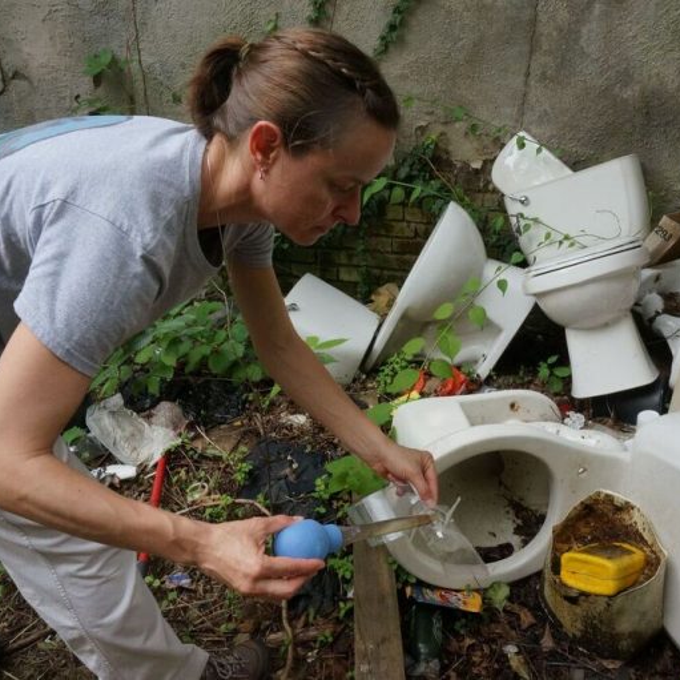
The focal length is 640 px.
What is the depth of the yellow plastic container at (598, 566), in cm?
136.0
